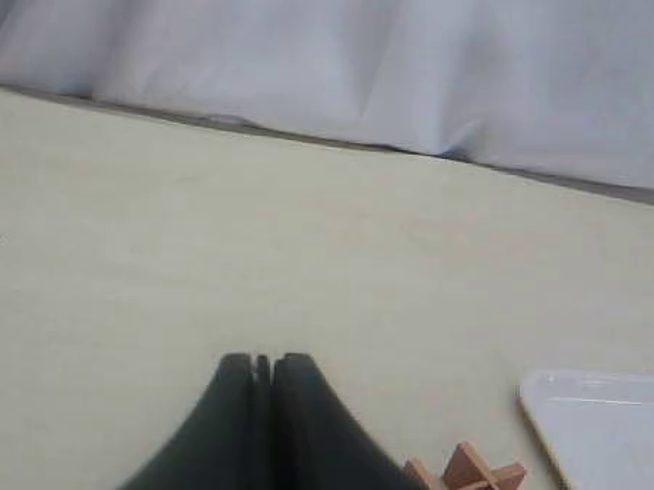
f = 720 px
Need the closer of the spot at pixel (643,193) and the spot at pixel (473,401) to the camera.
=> The spot at pixel (473,401) is the nearer one.
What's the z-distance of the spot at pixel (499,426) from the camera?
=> 16.0 inches or so.
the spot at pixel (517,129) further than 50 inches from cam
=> no
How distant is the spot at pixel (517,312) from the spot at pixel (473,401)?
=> It comes to 4.4 inches.
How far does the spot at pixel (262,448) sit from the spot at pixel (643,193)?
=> Looks like 29.3 inches.
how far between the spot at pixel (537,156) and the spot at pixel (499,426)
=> Looks like 15.4 inches.
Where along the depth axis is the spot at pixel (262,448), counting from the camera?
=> 3.7 inches from the camera.
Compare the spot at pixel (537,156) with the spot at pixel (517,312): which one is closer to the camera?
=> The nearer one is the spot at pixel (517,312).
